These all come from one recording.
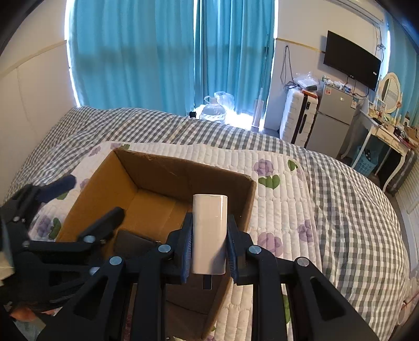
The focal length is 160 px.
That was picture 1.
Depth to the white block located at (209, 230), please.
94 mm
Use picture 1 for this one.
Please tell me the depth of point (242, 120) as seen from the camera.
2004 mm
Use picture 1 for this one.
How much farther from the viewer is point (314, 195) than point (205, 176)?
77 mm
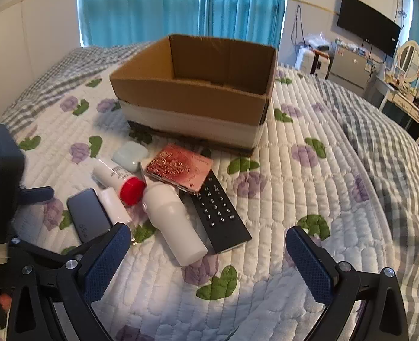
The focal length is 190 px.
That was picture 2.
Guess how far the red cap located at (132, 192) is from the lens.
210 mm
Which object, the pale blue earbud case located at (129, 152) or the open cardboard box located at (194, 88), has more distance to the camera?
the pale blue earbud case
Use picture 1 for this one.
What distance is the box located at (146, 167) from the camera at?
227 mm
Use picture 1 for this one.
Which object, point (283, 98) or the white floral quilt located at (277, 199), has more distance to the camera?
point (283, 98)
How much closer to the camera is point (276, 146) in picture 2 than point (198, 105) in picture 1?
1793 mm
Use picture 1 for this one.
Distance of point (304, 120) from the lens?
1275 mm
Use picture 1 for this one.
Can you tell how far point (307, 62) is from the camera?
1168 mm
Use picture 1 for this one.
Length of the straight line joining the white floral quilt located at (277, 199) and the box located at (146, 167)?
232 mm
